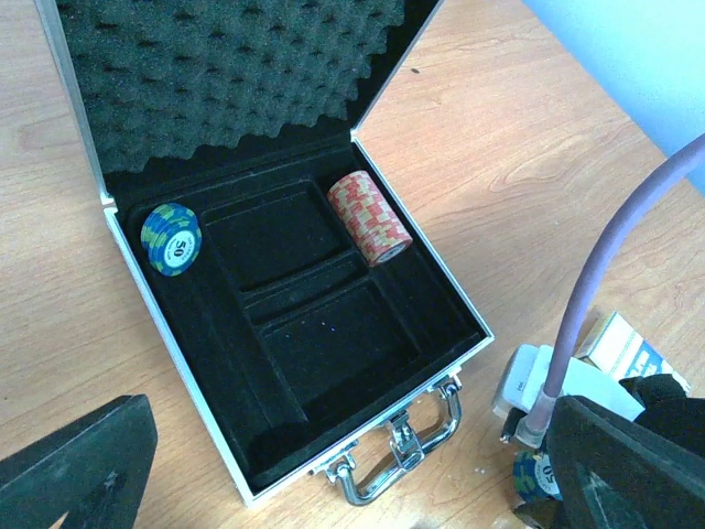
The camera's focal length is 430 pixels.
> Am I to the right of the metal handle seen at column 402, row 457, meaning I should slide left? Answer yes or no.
No
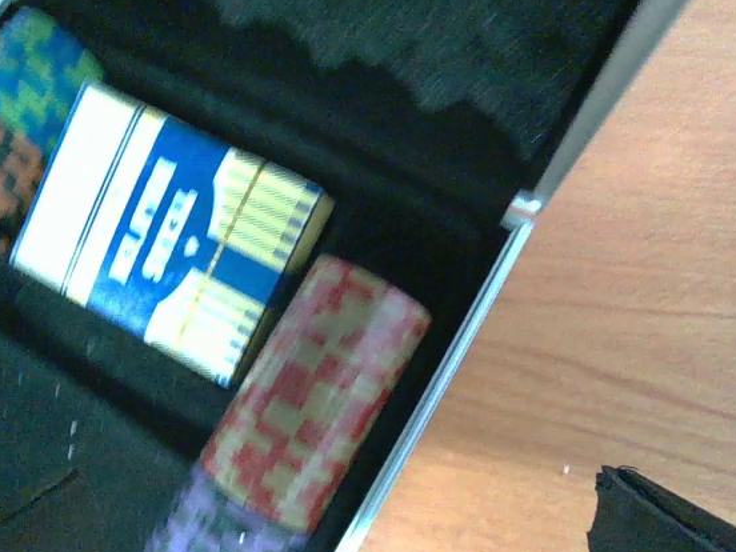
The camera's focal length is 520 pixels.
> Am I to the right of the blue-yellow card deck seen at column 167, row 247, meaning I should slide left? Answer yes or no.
Yes
